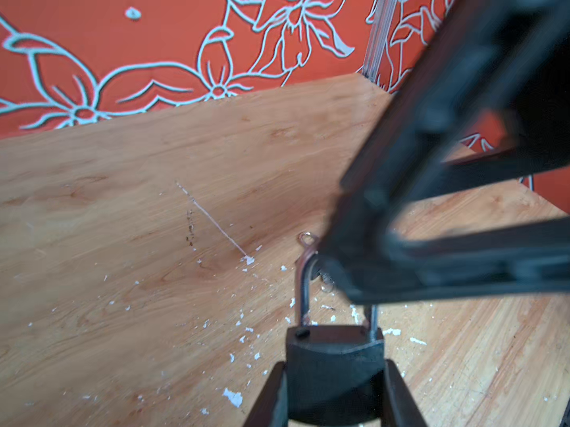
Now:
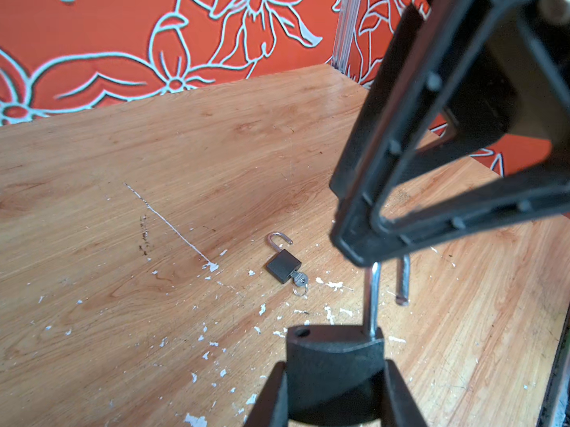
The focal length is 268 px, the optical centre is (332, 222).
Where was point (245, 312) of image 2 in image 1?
[277, 303]
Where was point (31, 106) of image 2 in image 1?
[97, 108]
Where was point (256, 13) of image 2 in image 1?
[294, 26]
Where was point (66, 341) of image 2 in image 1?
[125, 315]
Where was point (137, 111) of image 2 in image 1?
[185, 115]
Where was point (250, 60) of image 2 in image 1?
[286, 69]
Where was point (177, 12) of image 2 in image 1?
[224, 25]
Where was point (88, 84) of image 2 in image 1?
[144, 90]
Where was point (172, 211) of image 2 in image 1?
[214, 208]
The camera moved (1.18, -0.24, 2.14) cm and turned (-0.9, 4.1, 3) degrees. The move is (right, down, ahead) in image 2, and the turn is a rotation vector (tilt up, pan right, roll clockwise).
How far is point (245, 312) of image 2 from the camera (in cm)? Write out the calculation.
Match in image 1: (277, 303)
Lens distortion: small, but non-square pixels can throw off triangulation
Depth by eye ≈ 28.5 cm
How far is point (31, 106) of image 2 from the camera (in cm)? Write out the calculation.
Match in image 1: (97, 108)
Lens distortion: small, but non-square pixels can throw off triangulation
Depth by eye ≈ 40.7 cm
